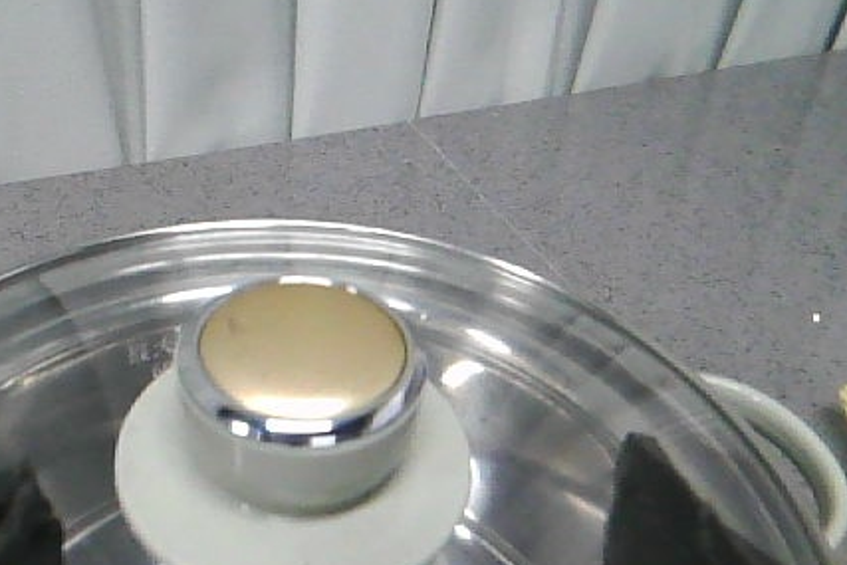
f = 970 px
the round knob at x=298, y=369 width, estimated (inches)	1.6
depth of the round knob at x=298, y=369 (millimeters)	169
